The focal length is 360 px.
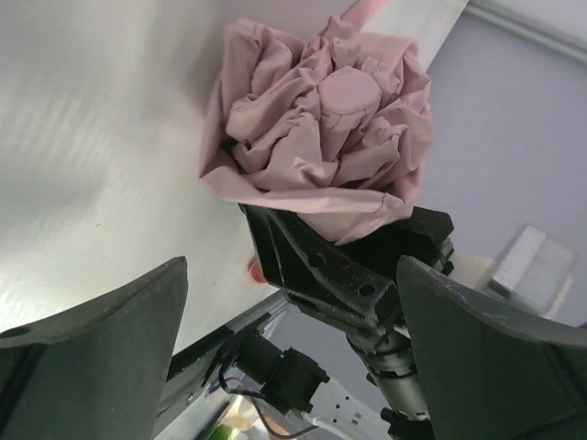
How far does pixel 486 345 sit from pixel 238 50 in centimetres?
13.2

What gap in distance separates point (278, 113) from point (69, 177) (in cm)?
8.0

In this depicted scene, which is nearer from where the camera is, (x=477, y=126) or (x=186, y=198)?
(x=186, y=198)

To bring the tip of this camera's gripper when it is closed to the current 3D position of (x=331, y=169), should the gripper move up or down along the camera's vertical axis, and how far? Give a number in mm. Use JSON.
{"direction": "up", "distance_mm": 39}

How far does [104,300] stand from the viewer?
9.9 centimetres

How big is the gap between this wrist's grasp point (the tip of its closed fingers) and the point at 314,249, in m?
0.05

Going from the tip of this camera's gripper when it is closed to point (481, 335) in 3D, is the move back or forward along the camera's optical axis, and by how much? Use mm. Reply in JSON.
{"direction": "back", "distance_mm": 67}

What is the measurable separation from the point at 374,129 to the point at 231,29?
0.226 feet

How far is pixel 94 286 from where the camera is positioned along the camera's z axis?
6.82 inches

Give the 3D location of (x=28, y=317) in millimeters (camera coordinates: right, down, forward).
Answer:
(-111, 39, 147)

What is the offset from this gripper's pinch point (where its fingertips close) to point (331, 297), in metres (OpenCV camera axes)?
(0.021, 0.024, 0.049)

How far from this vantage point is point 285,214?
206 millimetres

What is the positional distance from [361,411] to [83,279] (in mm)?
448

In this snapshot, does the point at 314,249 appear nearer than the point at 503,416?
No

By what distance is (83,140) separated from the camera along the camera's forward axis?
0.406ft

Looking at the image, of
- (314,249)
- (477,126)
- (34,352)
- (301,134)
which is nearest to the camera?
(34,352)

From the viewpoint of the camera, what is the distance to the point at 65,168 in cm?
12.3

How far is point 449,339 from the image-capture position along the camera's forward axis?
0.324ft

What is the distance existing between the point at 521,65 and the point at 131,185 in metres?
0.88

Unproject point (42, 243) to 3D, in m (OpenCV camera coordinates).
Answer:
(-0.095, 0.008, 0.132)

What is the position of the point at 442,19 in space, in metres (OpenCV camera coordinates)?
(0.235, -0.328, 0.572)

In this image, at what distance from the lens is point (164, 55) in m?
0.13

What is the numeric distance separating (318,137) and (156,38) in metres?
0.07

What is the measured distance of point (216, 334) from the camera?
0.46 m

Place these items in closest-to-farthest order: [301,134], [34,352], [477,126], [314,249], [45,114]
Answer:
[34,352]
[45,114]
[301,134]
[314,249]
[477,126]

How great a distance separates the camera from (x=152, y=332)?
0.11m
